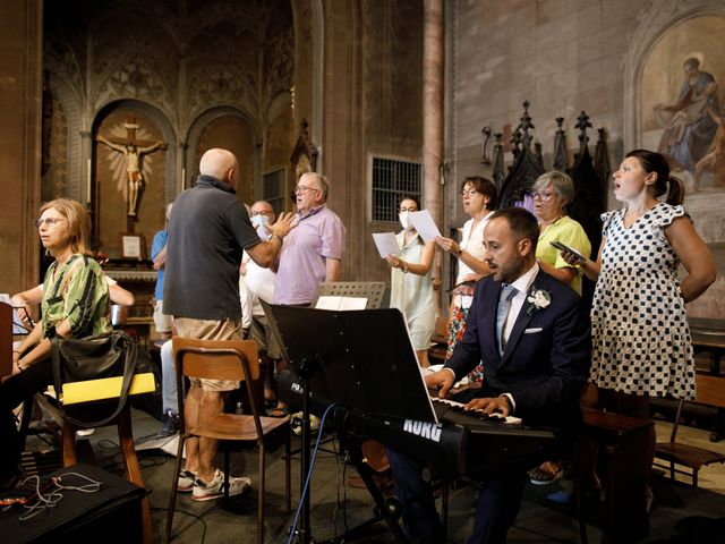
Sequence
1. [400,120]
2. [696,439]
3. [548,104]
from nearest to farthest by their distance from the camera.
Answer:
1. [696,439]
2. [548,104]
3. [400,120]

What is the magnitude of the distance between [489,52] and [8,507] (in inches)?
342

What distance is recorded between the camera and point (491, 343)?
2.50 metres

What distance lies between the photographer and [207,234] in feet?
10.6

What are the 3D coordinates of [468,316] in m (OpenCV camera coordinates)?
(0.47, 0.20, 2.73)

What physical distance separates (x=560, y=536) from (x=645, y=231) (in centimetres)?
151

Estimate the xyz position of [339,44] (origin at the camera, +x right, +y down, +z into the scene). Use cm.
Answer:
(-34, -335, 916)

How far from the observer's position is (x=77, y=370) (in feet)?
9.00

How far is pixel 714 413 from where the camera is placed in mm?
5359

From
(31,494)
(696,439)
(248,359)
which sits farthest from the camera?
(696,439)

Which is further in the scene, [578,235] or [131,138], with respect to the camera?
[131,138]

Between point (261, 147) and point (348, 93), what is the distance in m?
5.11

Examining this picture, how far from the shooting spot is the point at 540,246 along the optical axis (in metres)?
3.52

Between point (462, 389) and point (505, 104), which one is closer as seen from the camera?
point (462, 389)

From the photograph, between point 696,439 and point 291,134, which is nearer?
point 696,439

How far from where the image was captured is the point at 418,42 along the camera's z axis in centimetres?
982

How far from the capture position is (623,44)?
24.1 feet

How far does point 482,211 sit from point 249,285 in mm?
2189

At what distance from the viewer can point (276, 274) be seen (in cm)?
456

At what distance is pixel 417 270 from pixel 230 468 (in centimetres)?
186

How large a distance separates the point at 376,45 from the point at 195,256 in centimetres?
710

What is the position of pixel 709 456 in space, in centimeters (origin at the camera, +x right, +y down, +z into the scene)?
(187, 99, 335)

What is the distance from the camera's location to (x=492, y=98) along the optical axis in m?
9.11
